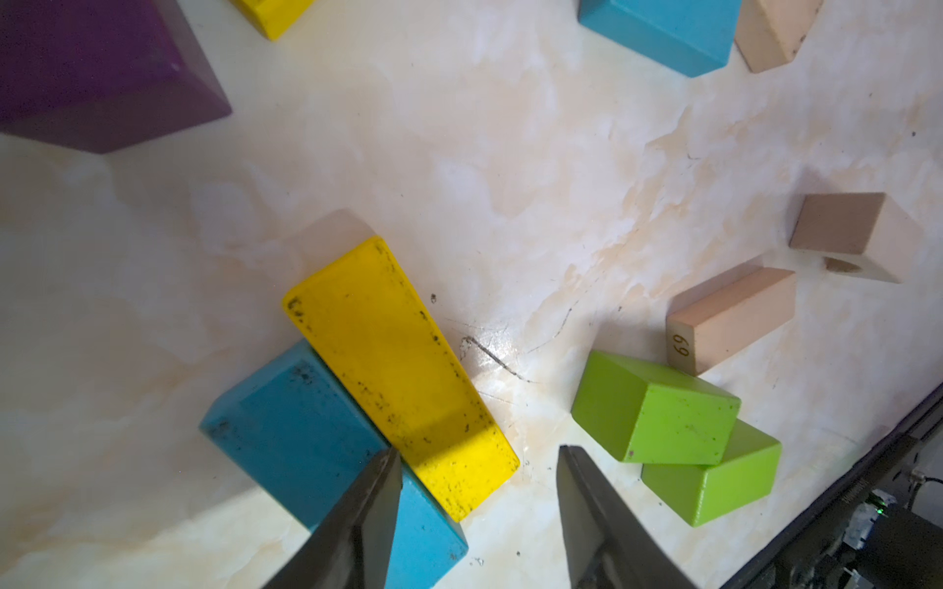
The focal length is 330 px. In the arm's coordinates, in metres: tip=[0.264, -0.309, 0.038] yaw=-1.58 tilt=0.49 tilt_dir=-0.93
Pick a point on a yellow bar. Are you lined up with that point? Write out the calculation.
Yellow bar: at (358, 311)
Where the gripper would land: (460, 441)
Offset right in the picture ≈ -0.028 m
Offset up in the picture ≈ 0.044 m
Picture right, in the arm's axes = (cos(yaw), sin(yaw)) = (cos(-1.58), sin(-1.58)) = (-0.009, -1.000)
Picture up, in the arm's axes = (-sin(yaw), cos(yaw)) = (1.000, -0.009)
Move = offset right × picture right + offset up × picture up = -0.028 × (-0.009, -1.000) + 0.044 × (1.000, -0.009) = (0.044, 0.028) m
Goal = tip + move = (0.264, -0.309) + (0.044, 0.028) = (0.308, -0.281) m
Distance to move = √(0.044² + 0.028²) = 0.052 m
Lined up (within 0.02 m)? 0.052 ≥ 0.02, so no
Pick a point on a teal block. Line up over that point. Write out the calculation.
Teal block: at (679, 31)
Where the gripper would land: (460, 441)
Offset right in the picture ≈ 0.077 m
Offset up in the picture ≈ 0.124 m
Picture right, in the arm's axes = (cos(yaw), sin(yaw)) = (cos(-1.58), sin(-1.58)) = (-0.009, -1.000)
Picture up, in the arm's axes = (-sin(yaw), cos(yaw)) = (1.000, -0.009)
Move = offset right × picture right + offset up × picture up = 0.077 × (-0.009, -1.000) + 0.124 × (1.000, -0.009) = (0.123, -0.078) m
Goal = tip + move = (0.264, -0.309) + (0.123, -0.078) = (0.387, -0.387) m
Distance to move = √(0.123² + (-0.078)²) = 0.146 m
Lined up before the move (within 0.02 m)? 0.146 ≥ 0.02, so no
